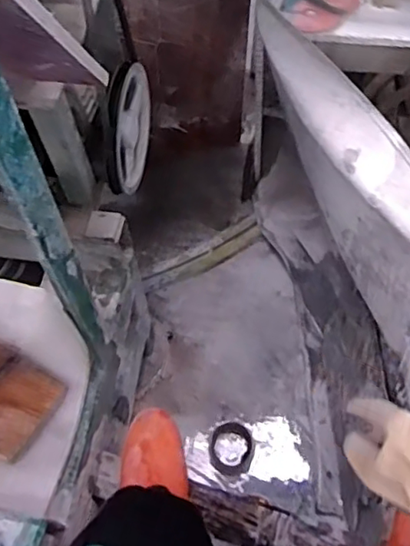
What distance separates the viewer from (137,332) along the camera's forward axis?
3.645ft

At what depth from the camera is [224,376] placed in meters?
1.238

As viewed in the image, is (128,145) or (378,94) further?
(378,94)

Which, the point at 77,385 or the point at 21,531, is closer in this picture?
the point at 21,531

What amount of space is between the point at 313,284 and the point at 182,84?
539 millimetres

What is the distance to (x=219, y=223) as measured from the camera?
4.710 feet

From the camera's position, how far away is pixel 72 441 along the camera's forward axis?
82.9cm

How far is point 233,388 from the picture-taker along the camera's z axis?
122.4 centimetres

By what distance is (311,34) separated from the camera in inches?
31.79

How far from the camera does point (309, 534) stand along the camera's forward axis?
0.827m

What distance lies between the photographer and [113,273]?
3.090 feet

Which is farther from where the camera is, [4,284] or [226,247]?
[226,247]

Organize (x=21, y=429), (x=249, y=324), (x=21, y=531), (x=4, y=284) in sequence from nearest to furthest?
1. (x=21, y=531)
2. (x=21, y=429)
3. (x=4, y=284)
4. (x=249, y=324)

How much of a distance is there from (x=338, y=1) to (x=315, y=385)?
760 mm

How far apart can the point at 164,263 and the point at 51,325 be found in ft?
1.559

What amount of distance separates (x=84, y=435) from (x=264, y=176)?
80.9 cm

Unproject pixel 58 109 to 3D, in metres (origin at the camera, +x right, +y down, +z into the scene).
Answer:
(-0.184, -0.206, 0.714)

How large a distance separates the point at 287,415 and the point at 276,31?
763mm

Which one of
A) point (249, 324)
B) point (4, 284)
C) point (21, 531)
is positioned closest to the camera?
point (21, 531)

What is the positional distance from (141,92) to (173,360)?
59.1 cm

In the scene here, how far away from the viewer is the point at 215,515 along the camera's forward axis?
0.861 meters

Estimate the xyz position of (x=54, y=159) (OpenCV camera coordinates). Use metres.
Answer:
(-0.205, -0.156, 0.784)

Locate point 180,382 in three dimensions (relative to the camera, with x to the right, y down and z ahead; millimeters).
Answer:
(-51, 222, 1246)
